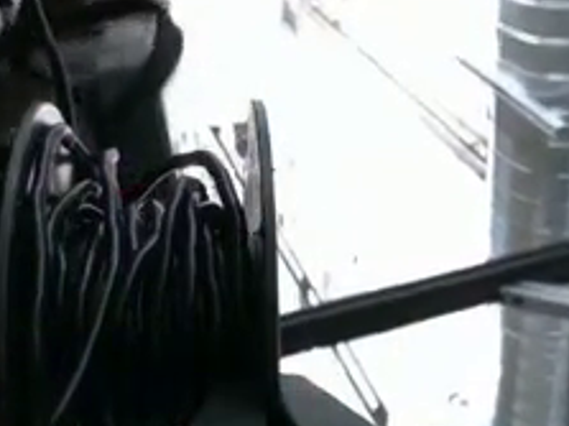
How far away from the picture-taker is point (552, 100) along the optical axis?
9.454ft

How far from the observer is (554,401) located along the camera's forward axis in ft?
11.240

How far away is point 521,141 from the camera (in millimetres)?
3049

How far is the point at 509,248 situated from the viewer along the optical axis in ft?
10.844

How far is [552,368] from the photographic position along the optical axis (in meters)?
3.372

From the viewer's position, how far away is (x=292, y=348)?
736mm

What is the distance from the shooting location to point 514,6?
2843 millimetres

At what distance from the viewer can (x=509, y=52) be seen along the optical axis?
2.946 meters
